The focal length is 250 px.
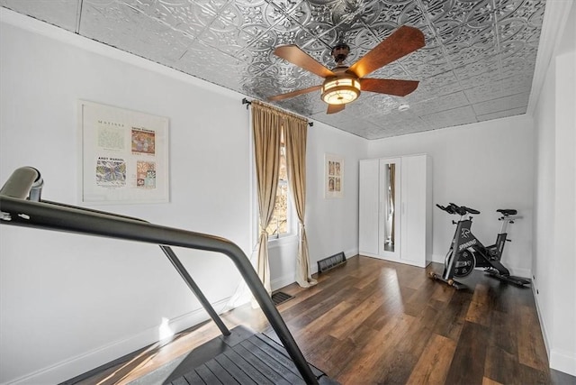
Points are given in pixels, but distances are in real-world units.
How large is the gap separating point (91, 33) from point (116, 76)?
0.31 meters

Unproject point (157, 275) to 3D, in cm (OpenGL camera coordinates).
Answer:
(-124, -79, -233)

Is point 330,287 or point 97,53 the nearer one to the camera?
point 97,53

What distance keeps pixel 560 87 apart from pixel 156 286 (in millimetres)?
3784

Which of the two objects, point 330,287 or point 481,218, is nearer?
point 330,287

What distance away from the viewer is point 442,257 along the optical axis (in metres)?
4.55

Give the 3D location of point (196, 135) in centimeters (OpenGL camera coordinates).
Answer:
(-98, 61, -263)

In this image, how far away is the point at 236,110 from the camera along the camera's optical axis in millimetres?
2980

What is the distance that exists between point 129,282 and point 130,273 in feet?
0.25

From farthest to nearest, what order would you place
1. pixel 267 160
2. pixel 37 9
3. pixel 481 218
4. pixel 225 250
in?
pixel 481 218 → pixel 267 160 → pixel 37 9 → pixel 225 250

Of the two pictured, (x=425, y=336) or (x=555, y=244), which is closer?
(x=555, y=244)

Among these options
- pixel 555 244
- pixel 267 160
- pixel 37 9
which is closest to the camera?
pixel 37 9

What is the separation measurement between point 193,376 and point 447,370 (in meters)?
1.89

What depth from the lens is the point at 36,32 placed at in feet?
5.76

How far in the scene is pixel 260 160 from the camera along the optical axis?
3080 millimetres

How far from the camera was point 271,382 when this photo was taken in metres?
1.33

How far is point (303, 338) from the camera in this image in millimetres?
2328

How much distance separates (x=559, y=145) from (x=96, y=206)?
3.70m

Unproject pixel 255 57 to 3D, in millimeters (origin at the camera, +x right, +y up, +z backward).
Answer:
(-300, 1232, -2238)

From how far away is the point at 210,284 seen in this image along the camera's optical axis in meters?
2.72

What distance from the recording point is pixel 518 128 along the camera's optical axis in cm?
388

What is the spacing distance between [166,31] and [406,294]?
3849 millimetres

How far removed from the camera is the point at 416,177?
445cm
